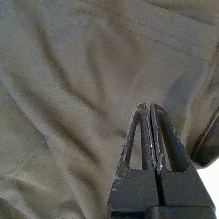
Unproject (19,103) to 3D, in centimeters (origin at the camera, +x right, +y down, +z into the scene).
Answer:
(-6.4, -0.4, 14.7)

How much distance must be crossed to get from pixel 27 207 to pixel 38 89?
4.02 inches

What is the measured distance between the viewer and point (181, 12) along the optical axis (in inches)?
5.36

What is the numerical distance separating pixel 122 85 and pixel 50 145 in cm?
7.2

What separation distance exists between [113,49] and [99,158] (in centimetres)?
8.5

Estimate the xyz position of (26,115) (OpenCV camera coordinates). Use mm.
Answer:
(-60, 5, 151)

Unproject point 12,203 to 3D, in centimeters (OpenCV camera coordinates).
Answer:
(-8.0, 7.8, 17.2)

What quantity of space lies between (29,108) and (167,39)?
0.362 ft

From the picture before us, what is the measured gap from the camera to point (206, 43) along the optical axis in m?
0.135

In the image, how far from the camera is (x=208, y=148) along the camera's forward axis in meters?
0.158

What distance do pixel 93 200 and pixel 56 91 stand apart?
3.67 inches

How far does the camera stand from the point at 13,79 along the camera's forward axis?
0.474ft

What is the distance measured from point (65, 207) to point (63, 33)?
14.2 centimetres

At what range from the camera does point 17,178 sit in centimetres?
16.5

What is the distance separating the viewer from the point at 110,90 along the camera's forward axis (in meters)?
0.147

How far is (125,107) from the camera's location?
0.489 ft

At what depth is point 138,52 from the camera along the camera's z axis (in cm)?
14.1

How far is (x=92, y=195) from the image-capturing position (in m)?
0.163
